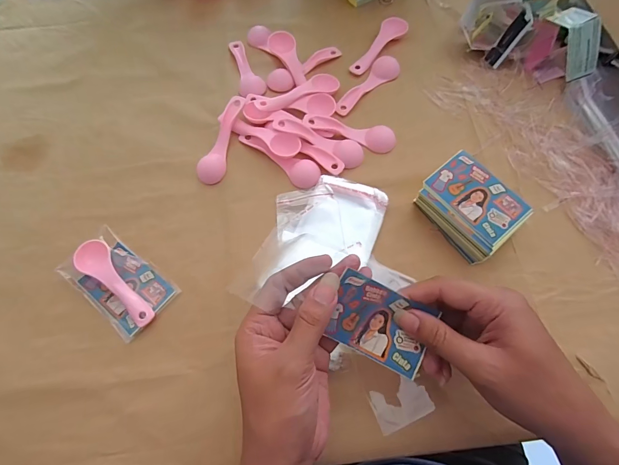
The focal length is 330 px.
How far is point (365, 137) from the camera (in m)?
0.391
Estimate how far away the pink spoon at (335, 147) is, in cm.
39.3
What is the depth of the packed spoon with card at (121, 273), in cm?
34.8
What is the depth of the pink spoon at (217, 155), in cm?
39.7
